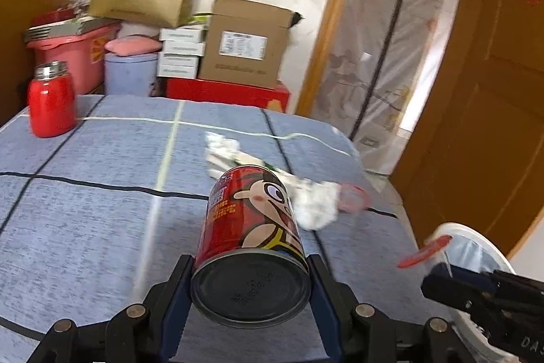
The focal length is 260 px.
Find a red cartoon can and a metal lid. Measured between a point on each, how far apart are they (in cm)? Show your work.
Red cartoon can: pixel (250, 279), depth ≈ 10.0 cm
Metal lid: pixel (51, 70), depth ≈ 25.5 cm
Offset in the image plane ≈ 34.8 cm
Depth offset = 25.5 - 10.0 = 15.5 cm
Straight-line distance = √(offset in the image plane² + depth offset²) = √(34.8² + 15.5²) = 38.1 cm
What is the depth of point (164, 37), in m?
0.628
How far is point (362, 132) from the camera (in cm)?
137.7
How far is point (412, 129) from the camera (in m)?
1.333
